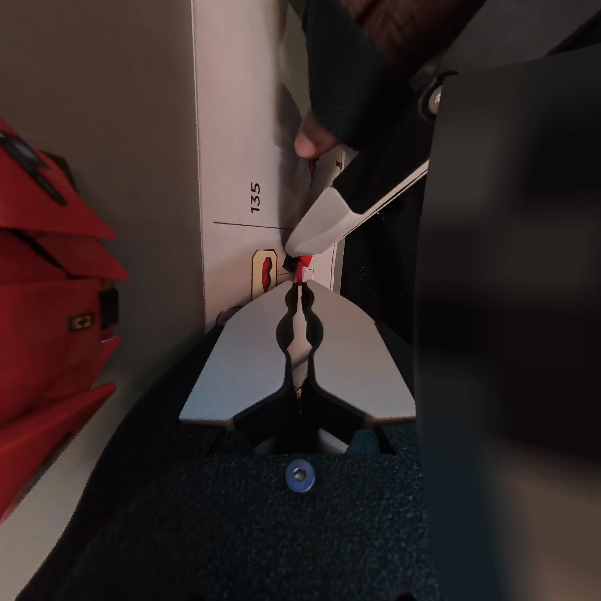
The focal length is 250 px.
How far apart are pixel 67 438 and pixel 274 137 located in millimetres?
127

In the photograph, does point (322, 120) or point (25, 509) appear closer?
point (25, 509)

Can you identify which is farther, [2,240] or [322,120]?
[322,120]

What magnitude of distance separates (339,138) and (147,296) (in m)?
0.083

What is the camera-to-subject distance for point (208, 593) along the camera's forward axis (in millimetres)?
37

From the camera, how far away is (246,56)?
0.314 ft

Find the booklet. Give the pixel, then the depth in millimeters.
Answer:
(234, 162), 100 millimeters

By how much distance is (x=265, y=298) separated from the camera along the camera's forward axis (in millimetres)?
112

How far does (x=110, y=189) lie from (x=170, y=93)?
0.117 feet

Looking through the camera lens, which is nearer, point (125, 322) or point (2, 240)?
point (2, 240)

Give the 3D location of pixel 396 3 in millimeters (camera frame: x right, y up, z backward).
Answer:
(25, 76, -64)

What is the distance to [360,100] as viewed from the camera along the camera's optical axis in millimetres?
78

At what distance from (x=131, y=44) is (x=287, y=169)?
7.5cm

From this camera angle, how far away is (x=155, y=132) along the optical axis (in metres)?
0.073

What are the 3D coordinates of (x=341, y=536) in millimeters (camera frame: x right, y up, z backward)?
(7, -39, -42)

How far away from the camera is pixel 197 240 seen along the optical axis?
0.091 m

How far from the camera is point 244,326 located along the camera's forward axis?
0.095 metres

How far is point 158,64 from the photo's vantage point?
0.233ft

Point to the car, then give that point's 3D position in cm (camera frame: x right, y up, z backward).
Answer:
(48, 276), at (-4.4, 0.4, -4.4)
